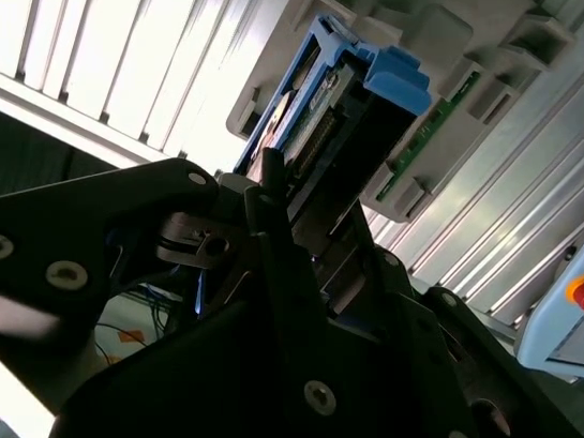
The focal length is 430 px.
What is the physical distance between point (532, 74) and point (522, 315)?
0.924 feet

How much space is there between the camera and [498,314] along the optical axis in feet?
1.672

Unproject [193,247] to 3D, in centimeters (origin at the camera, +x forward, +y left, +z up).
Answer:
(11.0, 2.6, -0.8)

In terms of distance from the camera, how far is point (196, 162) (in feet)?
1.356

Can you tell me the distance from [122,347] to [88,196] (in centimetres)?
155.4

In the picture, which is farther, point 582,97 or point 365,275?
point 582,97

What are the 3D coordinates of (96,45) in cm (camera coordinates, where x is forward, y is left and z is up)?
(35.9, 16.9, 15.0)

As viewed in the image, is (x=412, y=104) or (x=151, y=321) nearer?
(x=412, y=104)

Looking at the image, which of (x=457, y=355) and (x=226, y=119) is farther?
(x=226, y=119)

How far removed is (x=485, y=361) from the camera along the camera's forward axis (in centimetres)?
10.7

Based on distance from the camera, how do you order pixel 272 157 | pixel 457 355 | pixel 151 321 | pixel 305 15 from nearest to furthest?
pixel 457 355, pixel 272 157, pixel 305 15, pixel 151 321

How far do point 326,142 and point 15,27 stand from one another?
14.06 inches

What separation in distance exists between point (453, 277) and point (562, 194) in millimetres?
136

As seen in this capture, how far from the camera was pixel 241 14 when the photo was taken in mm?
349

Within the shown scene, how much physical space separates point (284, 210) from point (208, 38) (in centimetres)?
29.3

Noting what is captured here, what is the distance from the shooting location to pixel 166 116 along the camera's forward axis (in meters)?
0.391

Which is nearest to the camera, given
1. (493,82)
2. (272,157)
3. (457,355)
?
(457,355)

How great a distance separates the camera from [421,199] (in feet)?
1.330

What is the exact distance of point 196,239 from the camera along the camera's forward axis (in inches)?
4.28

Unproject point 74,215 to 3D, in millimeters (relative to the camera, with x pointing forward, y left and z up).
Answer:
(81, 43, 1)

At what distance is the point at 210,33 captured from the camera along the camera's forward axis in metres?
0.356

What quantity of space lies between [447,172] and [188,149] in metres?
0.251

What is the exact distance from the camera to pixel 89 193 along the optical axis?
8.8 cm
